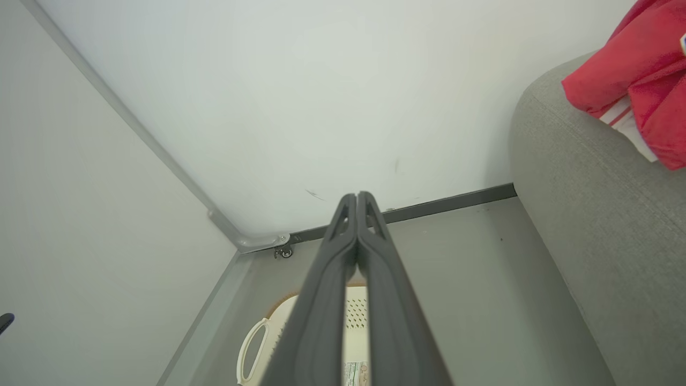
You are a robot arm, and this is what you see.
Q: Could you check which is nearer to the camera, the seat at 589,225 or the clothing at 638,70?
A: The clothing
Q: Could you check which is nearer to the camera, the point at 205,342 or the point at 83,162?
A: The point at 83,162
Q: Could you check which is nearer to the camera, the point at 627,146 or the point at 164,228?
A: The point at 627,146
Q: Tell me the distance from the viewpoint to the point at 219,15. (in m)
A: 0.513 metres
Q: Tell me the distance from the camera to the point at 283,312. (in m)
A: 0.550 metres
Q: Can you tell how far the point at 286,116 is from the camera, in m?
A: 0.628 metres
